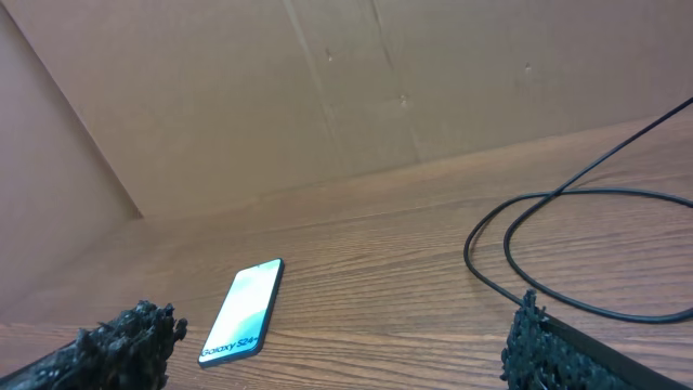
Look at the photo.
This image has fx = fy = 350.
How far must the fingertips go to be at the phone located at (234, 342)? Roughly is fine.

Distance is 13in.

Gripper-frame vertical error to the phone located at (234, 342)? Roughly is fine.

It's 9in down.

